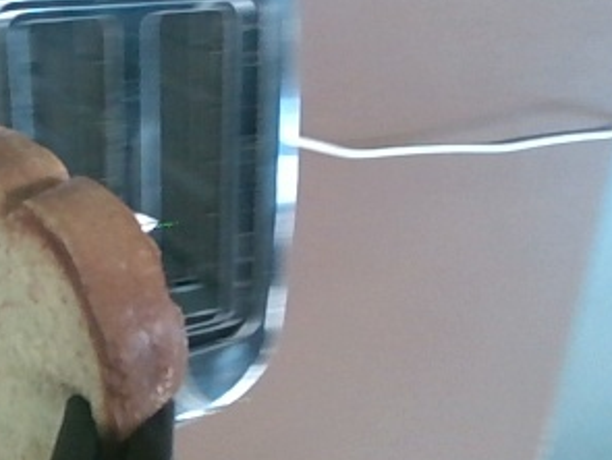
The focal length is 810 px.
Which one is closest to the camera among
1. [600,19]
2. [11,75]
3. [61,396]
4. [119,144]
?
[61,396]

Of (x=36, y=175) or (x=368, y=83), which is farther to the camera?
(x=368, y=83)

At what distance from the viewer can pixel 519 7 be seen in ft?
2.26

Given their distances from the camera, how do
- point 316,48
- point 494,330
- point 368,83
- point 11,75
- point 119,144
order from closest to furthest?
point 11,75
point 119,144
point 316,48
point 368,83
point 494,330

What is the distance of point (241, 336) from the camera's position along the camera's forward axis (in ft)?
1.26

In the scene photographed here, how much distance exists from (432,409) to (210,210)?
0.49 metres

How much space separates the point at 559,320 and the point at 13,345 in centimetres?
77.5

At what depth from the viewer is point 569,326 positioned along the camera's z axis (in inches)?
34.66

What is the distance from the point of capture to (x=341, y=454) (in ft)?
2.44

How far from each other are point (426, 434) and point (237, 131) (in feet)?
1.74

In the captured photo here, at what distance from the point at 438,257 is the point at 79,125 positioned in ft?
1.57

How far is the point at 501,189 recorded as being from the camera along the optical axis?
749mm

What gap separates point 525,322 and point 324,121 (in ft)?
1.14

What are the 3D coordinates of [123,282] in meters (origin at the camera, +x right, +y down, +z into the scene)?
(-0.033, 0.010, 0.143)

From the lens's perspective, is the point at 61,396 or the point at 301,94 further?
the point at 301,94

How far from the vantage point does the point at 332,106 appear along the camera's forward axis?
60.8 centimetres

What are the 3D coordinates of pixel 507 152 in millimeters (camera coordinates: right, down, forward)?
(174, -70, 738)

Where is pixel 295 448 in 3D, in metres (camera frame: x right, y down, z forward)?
(-0.011, 0.184, 0.706)

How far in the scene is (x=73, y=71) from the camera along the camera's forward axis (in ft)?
0.95

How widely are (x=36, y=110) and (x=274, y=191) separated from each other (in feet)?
0.39

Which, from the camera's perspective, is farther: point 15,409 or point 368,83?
point 368,83

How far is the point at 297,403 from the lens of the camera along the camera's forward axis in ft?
2.26

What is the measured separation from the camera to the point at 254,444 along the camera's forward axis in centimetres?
67.4
